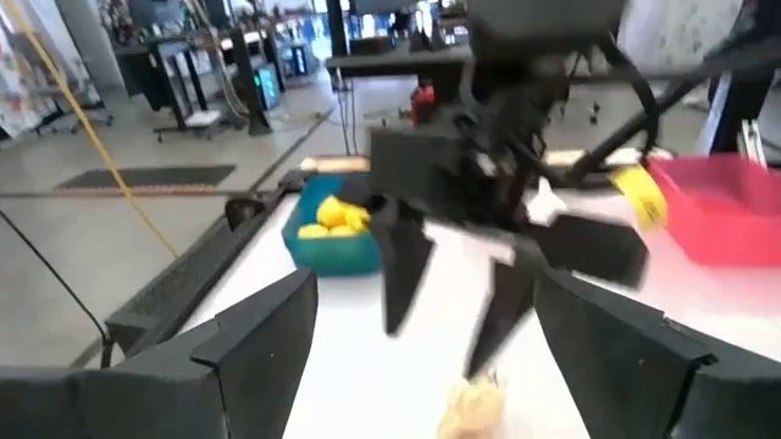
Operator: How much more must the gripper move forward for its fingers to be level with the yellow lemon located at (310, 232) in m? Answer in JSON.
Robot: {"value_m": 0.390}
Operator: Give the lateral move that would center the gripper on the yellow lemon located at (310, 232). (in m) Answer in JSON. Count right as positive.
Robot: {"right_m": -0.121}
